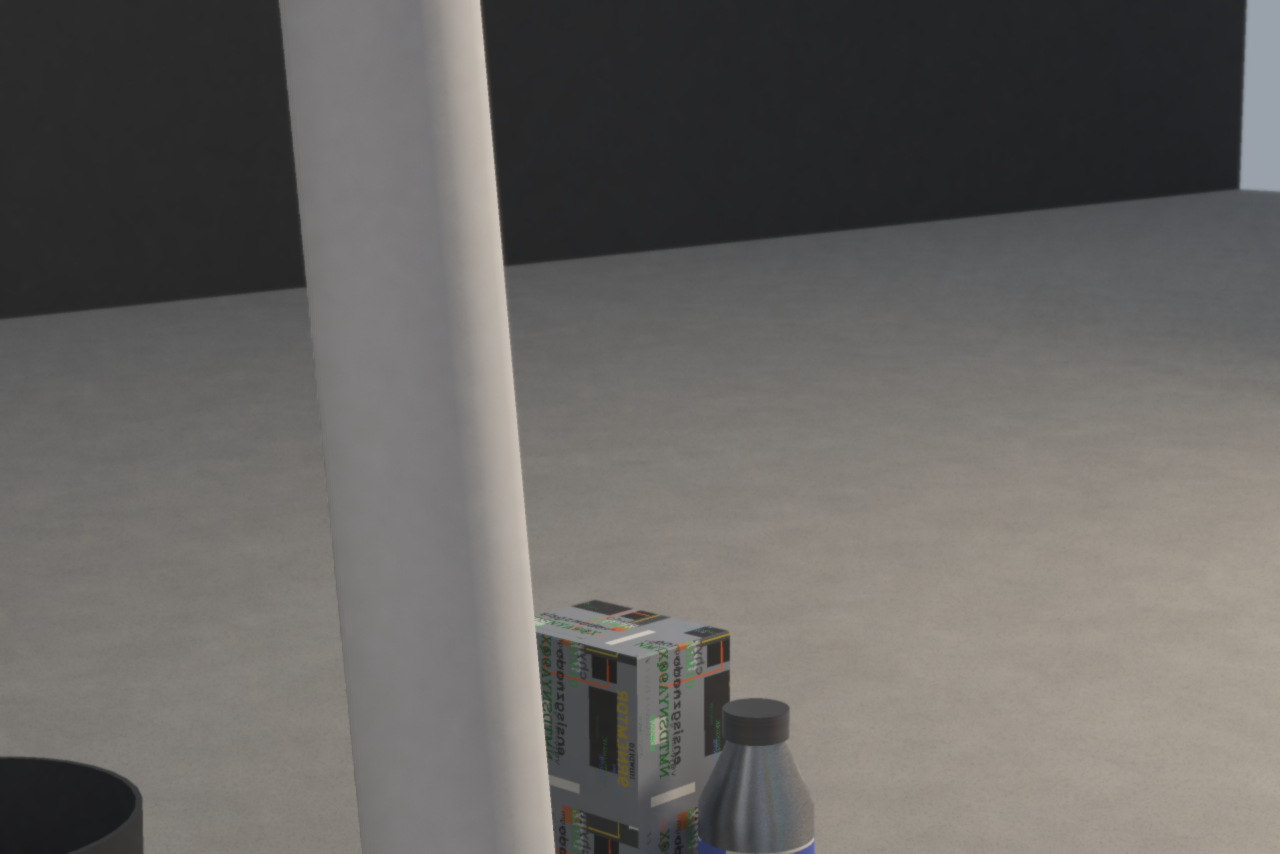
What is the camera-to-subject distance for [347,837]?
130.8 cm

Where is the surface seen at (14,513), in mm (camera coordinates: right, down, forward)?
(-574, 79, 2154)

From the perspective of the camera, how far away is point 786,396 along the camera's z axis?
9.050 ft

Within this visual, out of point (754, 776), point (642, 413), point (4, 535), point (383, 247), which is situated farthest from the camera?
point (642, 413)

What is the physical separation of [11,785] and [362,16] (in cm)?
64.6

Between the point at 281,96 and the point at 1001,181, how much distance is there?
6.136 feet

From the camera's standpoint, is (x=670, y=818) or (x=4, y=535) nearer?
(x=670, y=818)

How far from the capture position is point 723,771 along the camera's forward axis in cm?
104.5

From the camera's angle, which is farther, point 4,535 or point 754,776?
point 4,535

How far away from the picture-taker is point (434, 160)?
2.056 ft

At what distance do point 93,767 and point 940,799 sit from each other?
19.56 inches

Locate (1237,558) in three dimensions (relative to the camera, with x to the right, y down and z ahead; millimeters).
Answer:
(494, 109, 1942)

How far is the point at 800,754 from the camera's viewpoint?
56.91 inches

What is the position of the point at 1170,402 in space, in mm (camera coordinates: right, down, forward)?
(609, -28, 2696)

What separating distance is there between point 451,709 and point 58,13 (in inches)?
120.27

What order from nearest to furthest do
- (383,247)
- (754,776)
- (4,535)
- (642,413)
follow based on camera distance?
(383,247), (754,776), (4,535), (642,413)

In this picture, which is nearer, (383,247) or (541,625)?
(383,247)

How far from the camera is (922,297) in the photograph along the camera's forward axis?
3669mm

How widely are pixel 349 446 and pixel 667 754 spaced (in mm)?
455

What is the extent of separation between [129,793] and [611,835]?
232 mm

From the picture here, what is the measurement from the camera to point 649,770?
105.2 cm

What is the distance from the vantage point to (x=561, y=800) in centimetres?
108.4

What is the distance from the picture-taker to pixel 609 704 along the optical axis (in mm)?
1053
